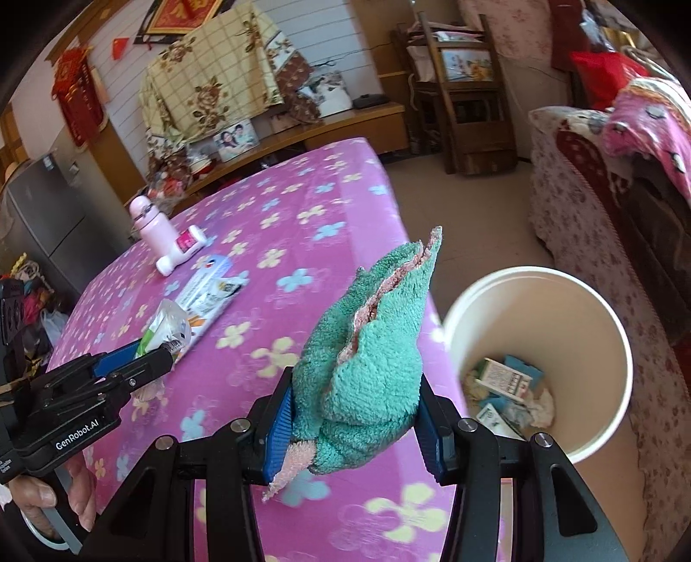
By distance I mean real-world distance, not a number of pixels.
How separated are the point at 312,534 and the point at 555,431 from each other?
45.2 centimetres

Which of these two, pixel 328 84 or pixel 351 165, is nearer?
pixel 351 165

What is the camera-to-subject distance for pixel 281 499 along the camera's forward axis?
15.4 centimetres

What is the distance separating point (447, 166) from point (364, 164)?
1.005 metres

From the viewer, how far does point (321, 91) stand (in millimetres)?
1199

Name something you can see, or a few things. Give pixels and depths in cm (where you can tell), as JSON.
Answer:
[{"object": "cloth", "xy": [372, 346], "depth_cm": 9.2}, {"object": "bin", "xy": [605, 311]}]

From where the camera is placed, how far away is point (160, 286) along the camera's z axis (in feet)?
1.433

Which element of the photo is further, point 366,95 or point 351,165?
point 366,95

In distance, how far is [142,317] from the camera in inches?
15.22

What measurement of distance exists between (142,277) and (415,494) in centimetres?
70.3

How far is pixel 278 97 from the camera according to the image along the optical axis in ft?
3.382

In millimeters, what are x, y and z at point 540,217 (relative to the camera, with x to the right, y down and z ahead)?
(645, -300, 688)

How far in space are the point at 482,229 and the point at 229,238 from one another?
0.888 meters

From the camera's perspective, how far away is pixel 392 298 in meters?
0.104

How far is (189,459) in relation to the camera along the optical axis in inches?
2.42

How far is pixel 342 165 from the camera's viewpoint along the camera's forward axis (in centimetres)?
51.1

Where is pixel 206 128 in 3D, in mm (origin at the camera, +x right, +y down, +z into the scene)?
(-872, -1094, 1190)

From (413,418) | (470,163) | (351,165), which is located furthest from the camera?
(470,163)
